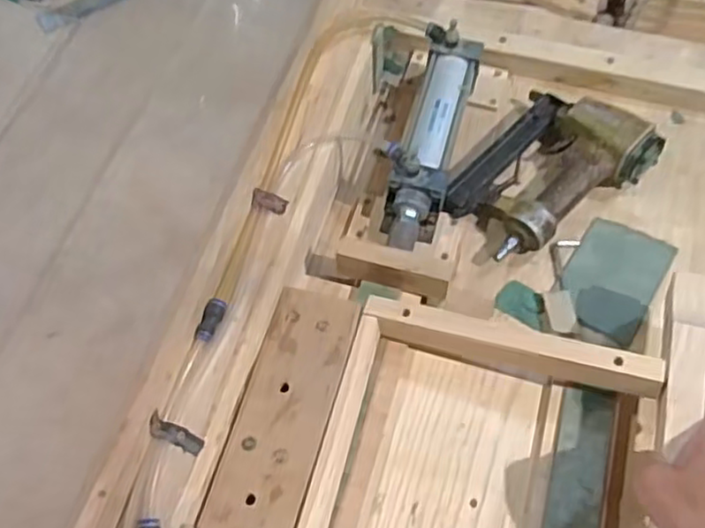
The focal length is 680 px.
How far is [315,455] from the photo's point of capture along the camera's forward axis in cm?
59.0

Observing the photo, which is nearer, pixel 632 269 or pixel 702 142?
pixel 632 269

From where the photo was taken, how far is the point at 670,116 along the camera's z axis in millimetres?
843

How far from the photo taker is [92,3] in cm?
73.1

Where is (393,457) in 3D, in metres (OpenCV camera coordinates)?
(0.038, 0.181, 0.637)

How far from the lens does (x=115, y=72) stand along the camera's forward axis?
685 millimetres

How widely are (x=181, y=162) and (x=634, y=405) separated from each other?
1.627 ft

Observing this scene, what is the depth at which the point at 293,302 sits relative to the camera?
657 millimetres

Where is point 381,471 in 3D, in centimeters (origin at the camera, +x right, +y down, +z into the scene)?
(2.7, 19.2, 63.1)

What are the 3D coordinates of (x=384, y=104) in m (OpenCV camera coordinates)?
(0.040, -0.200, 0.857)

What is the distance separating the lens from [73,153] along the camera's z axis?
2.106 feet

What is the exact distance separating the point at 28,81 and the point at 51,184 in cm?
13.2

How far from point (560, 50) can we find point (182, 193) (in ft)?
1.727

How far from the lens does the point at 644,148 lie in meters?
0.747

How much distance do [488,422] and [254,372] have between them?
22.8 cm

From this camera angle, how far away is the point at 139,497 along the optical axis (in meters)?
0.557

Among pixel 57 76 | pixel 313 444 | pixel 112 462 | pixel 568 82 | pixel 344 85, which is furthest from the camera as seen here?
pixel 568 82

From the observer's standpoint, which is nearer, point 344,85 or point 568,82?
point 344,85

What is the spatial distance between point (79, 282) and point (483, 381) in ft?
1.267

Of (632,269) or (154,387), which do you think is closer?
(154,387)

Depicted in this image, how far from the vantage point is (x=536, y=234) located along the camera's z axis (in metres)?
0.714

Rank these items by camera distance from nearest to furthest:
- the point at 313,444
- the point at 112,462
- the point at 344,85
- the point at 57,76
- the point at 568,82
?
the point at 112,462 → the point at 313,444 → the point at 57,76 → the point at 344,85 → the point at 568,82

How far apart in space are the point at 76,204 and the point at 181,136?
0.373 ft
